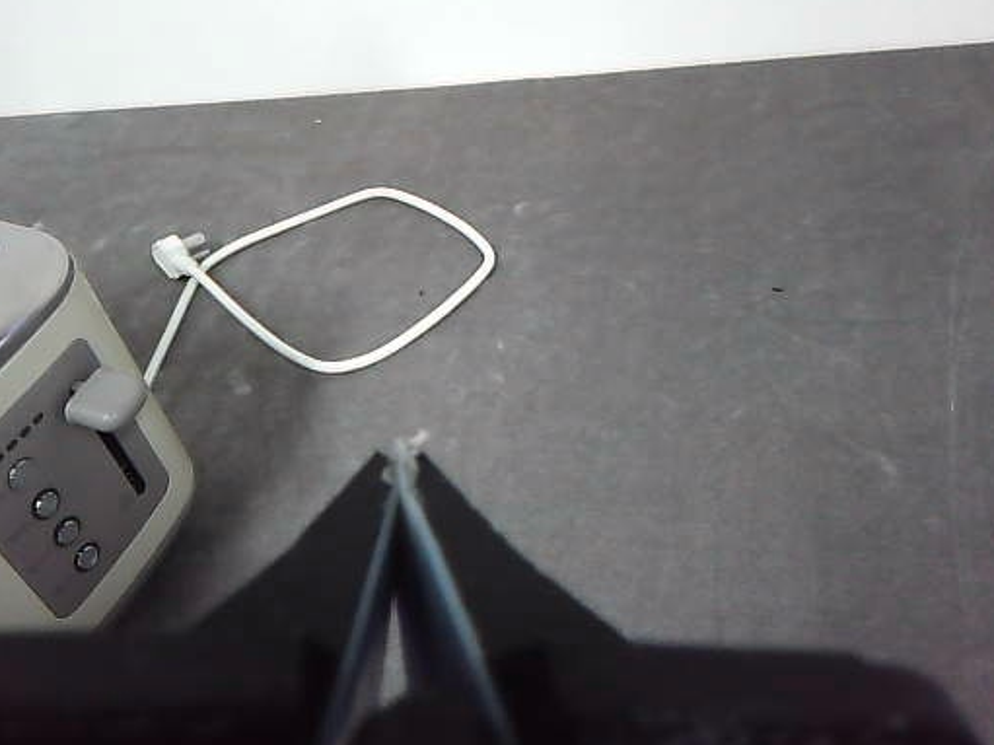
Prompt: Moving sideways at a steady speed, the grey lever button located at column 107, row 399 would exit the picture slowest by heading which way, right or left?
Response: Right

Prompt: If I nudge the grey lever button located at column 107, row 399 horizontally to increase its separation from the gripper, does it move right or left?
Response: Left

